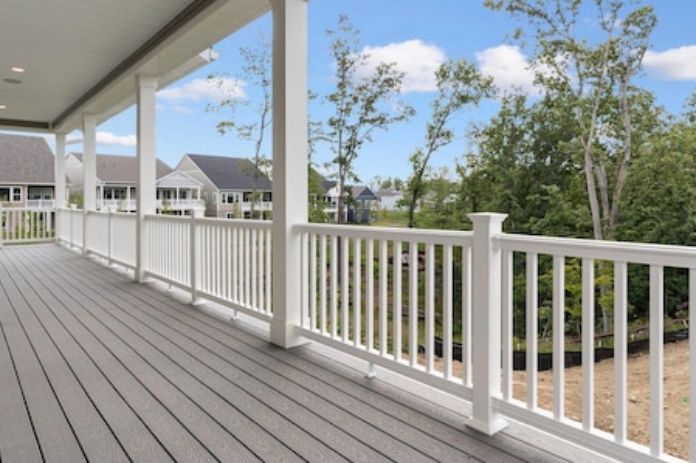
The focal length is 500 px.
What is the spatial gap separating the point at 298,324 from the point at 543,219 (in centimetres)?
395

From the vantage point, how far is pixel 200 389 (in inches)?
106

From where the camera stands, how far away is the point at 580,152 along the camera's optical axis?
5.50 meters

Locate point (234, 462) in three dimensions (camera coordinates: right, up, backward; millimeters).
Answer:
(-434, -885, -1940)

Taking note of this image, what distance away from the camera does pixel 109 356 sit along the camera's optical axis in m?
3.24

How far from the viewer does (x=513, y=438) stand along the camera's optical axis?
212cm

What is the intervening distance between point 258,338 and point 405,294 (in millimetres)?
3790

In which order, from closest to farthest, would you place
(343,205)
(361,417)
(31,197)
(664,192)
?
(361,417), (664,192), (343,205), (31,197)

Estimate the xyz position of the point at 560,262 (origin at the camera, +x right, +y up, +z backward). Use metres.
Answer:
(0.84, -0.12, -1.95)

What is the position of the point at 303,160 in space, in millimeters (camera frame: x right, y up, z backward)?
(-323, 516, -3563)

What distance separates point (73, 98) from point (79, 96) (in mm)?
229

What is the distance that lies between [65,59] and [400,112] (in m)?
6.70

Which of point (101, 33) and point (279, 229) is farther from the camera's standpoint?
point (101, 33)

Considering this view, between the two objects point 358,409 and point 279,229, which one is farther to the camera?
point 279,229

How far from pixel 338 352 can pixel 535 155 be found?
4.96m

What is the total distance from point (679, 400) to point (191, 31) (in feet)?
17.3

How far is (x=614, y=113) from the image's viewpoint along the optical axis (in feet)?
16.8

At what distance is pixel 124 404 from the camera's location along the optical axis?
2.49m

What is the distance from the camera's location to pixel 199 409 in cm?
243

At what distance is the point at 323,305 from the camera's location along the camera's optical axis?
3223mm

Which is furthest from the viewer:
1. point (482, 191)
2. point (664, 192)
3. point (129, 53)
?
point (482, 191)

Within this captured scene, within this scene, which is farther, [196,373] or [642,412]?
[642,412]

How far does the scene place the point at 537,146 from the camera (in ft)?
23.1
